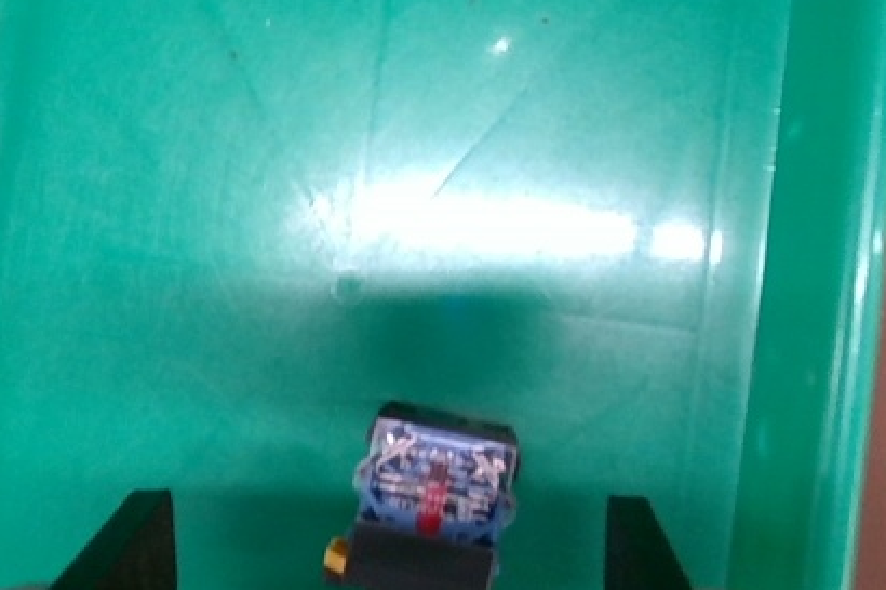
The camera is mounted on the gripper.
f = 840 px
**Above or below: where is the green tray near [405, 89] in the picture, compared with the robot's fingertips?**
above

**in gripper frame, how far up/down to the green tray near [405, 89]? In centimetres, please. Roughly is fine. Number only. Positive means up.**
9

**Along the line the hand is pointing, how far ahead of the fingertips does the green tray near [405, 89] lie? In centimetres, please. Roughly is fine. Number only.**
7

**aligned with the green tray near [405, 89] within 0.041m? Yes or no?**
no

